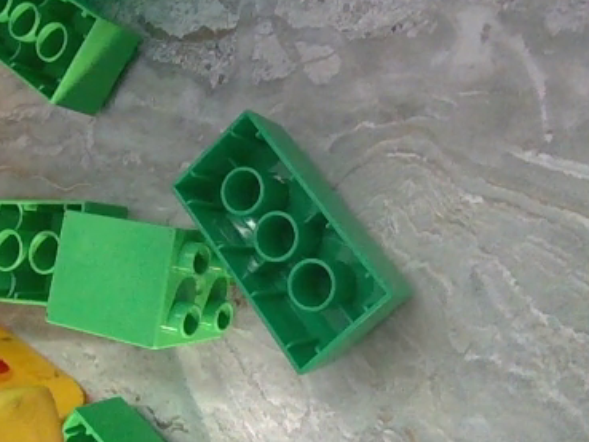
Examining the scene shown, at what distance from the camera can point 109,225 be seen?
0.575ft

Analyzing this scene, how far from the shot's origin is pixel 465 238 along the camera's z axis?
0.164 metres

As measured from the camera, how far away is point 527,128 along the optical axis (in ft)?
0.520

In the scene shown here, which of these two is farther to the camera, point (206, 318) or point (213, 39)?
point (213, 39)

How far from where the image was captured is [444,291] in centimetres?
16.5

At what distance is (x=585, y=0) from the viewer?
0.154m

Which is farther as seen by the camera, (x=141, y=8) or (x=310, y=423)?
(x=141, y=8)

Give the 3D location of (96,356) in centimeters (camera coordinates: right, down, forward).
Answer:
(-6.4, 4.4, 21.4)

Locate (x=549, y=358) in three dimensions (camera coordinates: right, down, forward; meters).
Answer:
(0.064, 0.034, 0.153)

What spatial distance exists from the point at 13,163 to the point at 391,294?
159mm

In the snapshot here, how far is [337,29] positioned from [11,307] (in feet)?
0.491

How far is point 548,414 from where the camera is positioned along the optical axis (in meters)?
0.152

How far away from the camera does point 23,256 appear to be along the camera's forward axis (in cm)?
20.2

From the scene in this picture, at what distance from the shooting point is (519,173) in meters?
0.159

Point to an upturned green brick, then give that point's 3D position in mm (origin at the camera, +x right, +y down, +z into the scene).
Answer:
(291,241), at (-1, 6, 172)

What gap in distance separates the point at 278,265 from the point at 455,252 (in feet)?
0.158

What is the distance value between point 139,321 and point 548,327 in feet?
0.344
